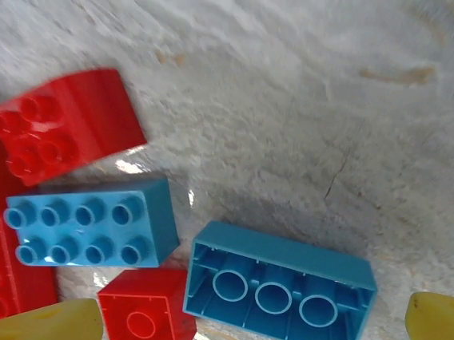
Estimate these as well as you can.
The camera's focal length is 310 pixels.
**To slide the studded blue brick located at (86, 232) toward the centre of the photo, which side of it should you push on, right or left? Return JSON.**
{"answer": "left"}

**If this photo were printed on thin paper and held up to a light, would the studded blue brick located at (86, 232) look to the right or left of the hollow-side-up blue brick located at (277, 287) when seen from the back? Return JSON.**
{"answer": "right"}

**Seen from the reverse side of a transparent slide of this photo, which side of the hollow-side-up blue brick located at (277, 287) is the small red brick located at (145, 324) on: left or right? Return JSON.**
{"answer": "right"}

